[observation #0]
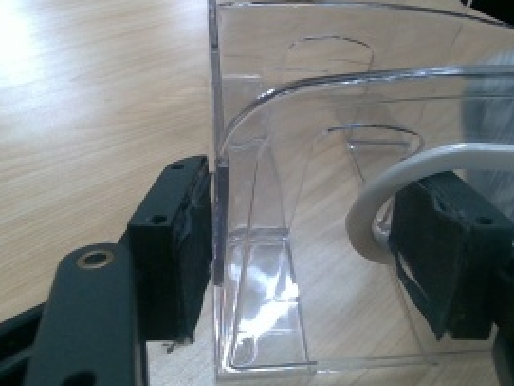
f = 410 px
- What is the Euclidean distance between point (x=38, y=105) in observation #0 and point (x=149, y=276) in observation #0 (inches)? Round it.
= 10
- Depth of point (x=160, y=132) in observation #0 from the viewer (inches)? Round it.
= 11
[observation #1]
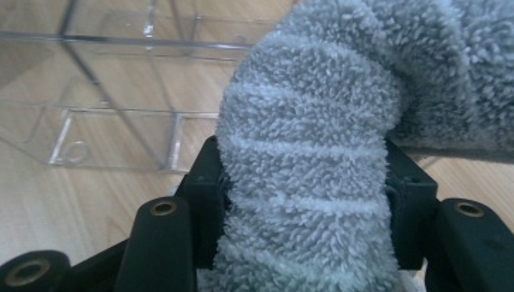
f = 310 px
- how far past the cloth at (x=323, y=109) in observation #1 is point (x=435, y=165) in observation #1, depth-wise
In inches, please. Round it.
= 5
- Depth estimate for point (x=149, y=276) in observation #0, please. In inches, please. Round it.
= 3
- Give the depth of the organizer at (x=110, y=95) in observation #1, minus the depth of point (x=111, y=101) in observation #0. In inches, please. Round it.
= -3
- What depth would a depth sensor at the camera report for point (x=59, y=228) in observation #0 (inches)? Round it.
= 9
